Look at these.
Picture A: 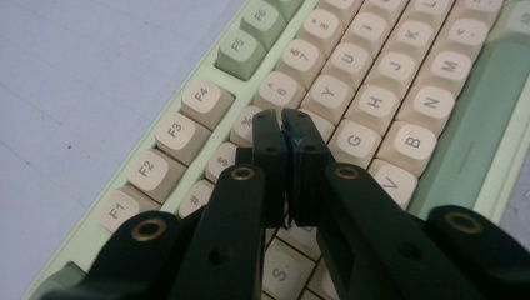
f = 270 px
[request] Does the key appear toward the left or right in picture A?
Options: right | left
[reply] left
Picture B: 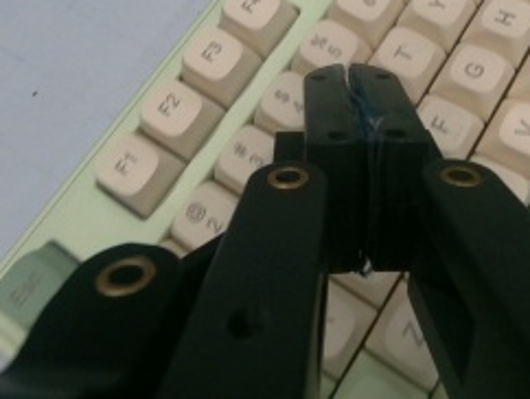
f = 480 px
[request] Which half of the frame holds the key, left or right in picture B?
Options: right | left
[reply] left
